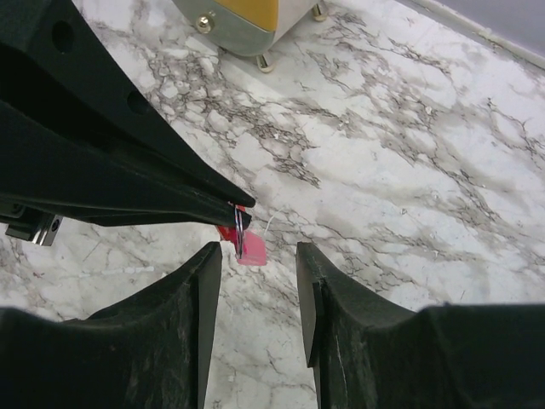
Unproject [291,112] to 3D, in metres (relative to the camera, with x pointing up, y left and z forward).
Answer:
(0.126, -0.024, 0.455)

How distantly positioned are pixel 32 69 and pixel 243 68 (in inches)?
17.09

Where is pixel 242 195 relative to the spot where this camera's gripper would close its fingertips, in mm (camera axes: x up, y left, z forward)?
(23, 9, 16)

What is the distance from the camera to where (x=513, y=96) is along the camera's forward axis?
1.457 ft

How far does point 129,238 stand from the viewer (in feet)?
1.325

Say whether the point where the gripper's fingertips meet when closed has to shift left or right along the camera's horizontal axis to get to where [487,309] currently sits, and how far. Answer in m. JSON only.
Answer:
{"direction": "right", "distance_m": 0.029}

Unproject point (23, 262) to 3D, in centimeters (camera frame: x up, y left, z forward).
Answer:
(-6.8, 30.3, 40.0)

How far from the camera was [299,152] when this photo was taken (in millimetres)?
432

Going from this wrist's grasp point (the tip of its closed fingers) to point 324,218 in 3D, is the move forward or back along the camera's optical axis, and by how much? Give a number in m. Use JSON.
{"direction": "forward", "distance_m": 0.249}

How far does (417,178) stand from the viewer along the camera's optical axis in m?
0.409

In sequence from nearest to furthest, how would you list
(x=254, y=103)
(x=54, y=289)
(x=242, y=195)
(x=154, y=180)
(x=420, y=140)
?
(x=154, y=180) < (x=242, y=195) < (x=54, y=289) < (x=420, y=140) < (x=254, y=103)

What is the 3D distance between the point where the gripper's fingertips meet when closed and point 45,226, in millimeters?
97

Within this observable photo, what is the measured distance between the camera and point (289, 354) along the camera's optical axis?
34.8 centimetres

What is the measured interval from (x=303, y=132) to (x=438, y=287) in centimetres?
24.6

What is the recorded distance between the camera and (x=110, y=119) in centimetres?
11.0

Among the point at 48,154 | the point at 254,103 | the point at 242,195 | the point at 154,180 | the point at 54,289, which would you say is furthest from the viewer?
the point at 254,103

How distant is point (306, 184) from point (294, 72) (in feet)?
0.577

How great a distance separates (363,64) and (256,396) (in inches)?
17.47

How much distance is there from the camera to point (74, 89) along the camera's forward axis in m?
0.096

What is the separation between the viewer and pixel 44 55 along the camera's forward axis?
8.5 cm

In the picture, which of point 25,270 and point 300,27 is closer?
point 25,270

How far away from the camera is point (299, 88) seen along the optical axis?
0.469 m

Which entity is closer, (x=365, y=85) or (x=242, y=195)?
(x=242, y=195)

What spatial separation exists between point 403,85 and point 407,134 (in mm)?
79

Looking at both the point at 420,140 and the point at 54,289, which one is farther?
the point at 420,140

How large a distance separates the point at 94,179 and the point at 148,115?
0.102 ft

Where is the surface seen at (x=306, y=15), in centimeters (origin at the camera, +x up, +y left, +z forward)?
(29.6, -5.1, 51.7)
